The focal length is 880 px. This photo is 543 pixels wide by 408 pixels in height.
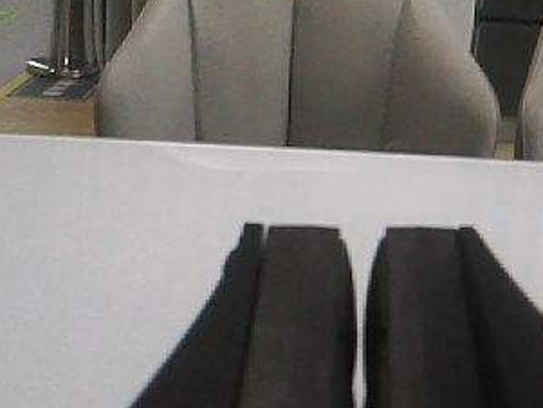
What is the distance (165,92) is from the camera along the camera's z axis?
41.57 inches

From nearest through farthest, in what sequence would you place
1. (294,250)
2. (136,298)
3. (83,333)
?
1. (294,250)
2. (83,333)
3. (136,298)

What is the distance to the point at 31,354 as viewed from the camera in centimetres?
53.9

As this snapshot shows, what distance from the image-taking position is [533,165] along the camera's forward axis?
2.900ft

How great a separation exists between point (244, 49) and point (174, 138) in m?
0.145

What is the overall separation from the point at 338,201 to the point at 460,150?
33.6 centimetres

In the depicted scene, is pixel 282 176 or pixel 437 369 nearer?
pixel 437 369

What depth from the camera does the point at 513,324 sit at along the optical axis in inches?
3.52

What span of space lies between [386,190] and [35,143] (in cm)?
34.0

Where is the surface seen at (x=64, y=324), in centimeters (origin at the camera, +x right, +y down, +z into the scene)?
(-12.4, 7.0, 57.0)

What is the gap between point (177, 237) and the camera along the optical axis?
2.274 ft

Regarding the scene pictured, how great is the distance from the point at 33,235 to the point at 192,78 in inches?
17.46

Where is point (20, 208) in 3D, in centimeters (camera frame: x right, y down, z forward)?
(-19.6, 0.1, 73.3)

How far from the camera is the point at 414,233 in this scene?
112mm

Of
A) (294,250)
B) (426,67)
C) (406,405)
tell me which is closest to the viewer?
(406,405)

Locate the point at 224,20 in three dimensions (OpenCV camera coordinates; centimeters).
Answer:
(-6.0, -22.8, 109.7)

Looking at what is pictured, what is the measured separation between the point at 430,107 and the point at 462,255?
3.252 ft

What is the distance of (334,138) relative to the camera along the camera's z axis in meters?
1.140

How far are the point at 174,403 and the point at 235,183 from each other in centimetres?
72.3

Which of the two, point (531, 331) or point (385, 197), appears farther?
point (385, 197)

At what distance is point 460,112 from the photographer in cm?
105.3

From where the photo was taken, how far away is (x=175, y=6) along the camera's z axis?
108.4cm

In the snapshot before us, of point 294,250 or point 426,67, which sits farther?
point 426,67
